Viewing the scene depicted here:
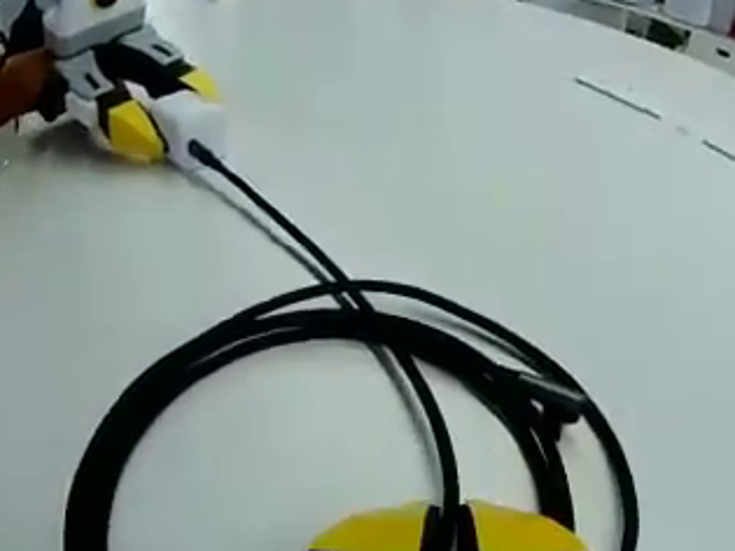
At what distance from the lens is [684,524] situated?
0.385 ft

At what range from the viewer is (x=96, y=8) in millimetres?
285

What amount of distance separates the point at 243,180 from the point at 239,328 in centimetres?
11.1

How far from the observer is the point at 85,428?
0.488 ft

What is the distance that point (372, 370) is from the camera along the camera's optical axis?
0.174 m

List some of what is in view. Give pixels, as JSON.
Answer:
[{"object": "cable", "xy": [295, 232]}]

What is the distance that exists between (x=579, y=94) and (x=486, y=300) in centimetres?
37.6

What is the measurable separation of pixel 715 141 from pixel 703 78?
18.07 inches

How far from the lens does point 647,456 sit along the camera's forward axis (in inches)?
5.48

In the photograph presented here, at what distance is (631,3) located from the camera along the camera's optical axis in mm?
2164

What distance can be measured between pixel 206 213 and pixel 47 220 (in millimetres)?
110

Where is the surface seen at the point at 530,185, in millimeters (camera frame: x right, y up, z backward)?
(99, 56, -288)

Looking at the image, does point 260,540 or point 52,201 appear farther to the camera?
point 52,201

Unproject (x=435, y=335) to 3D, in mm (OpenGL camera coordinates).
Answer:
(24, -22, -176)

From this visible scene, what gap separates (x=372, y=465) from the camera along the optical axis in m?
0.143

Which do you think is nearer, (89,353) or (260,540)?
(260,540)

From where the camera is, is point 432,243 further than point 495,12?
No

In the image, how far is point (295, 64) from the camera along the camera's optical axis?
0.507m
